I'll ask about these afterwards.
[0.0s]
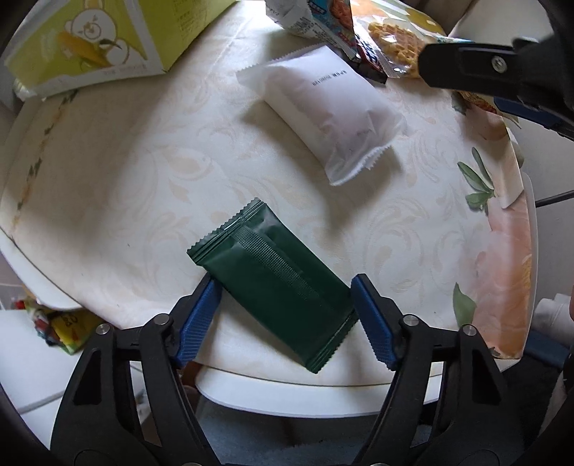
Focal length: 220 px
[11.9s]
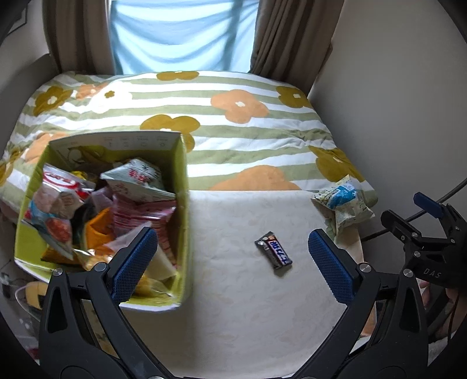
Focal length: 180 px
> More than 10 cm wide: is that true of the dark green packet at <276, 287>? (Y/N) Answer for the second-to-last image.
N
